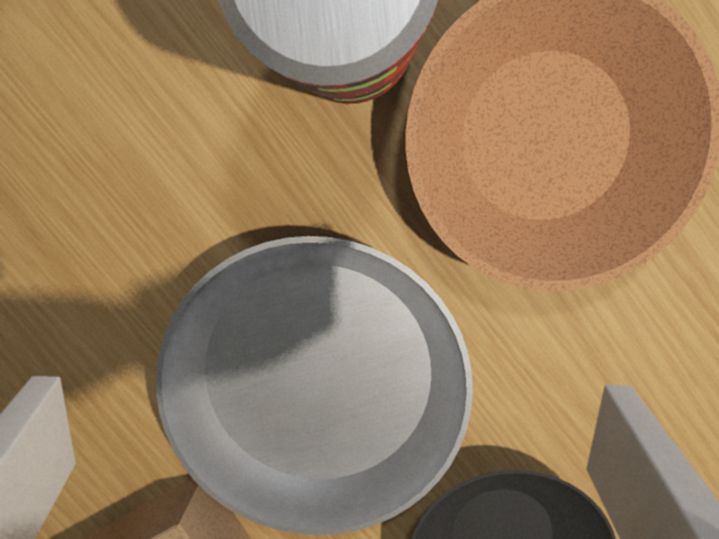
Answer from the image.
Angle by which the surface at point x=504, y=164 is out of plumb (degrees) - 90 degrees
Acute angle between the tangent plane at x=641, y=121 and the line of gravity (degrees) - 39 degrees
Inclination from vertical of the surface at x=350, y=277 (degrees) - 90 degrees
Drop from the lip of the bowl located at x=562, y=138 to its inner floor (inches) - 1 inch
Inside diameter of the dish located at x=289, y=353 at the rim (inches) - 5 inches
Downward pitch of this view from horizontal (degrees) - 78 degrees
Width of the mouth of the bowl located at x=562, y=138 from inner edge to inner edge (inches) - 4 inches
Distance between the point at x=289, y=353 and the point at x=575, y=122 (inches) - 6 inches
